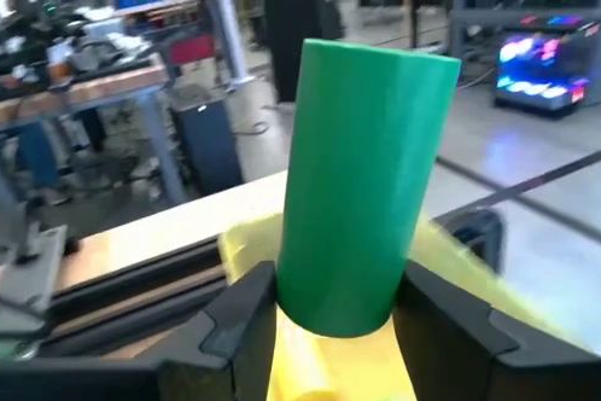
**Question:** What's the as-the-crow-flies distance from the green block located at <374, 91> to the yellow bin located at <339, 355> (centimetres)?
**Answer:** approx. 20.6 centimetres

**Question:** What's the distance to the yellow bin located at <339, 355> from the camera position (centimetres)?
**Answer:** approx. 24.4 centimetres

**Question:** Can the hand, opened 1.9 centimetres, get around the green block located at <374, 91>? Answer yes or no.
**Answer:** no

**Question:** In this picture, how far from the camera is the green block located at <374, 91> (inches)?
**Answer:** approx. 2.8 inches

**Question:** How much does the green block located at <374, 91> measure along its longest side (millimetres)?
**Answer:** approx. 63 millimetres

